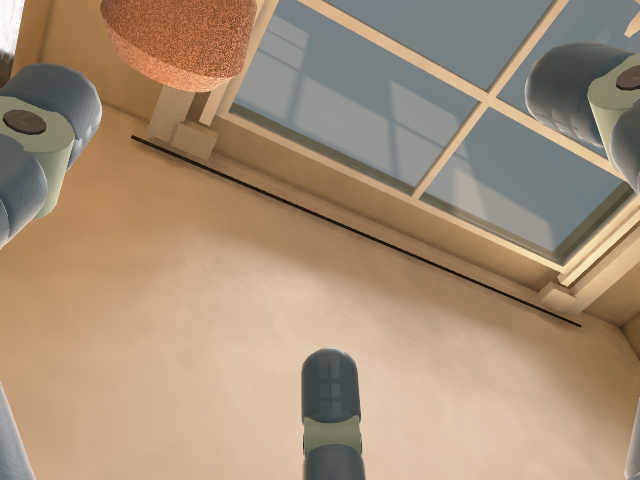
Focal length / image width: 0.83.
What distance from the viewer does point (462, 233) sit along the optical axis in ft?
13.616

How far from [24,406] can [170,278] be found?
90.9cm

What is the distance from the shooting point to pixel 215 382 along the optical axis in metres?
2.314

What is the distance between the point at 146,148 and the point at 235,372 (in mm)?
1636

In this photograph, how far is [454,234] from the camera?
4155mm

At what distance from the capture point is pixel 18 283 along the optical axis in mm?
2201

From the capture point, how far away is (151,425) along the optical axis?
80.03 inches

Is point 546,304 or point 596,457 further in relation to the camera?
point 546,304

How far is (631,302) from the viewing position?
4.645m

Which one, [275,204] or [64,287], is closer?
[64,287]

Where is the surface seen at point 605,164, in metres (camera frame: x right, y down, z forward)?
(1.903, -0.503, 3.582)

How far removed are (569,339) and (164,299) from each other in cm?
320.6

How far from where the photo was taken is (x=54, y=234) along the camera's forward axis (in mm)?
2478

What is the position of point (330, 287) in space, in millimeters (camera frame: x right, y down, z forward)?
(63, 283, 3200)

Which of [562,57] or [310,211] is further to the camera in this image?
[310,211]

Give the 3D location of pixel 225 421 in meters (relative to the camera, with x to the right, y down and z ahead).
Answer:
(-0.387, 0.743, 2.199)

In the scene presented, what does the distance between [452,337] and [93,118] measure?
3506 millimetres

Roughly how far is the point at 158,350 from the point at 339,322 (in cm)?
107.0

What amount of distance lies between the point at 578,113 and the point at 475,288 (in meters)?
4.141

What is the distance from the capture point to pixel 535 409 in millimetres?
3305

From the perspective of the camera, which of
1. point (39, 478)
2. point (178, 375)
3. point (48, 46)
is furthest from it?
point (48, 46)

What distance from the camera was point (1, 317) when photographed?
2.057 meters

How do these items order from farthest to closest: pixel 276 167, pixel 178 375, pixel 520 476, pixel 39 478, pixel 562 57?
1. pixel 276 167
2. pixel 520 476
3. pixel 178 375
4. pixel 39 478
5. pixel 562 57
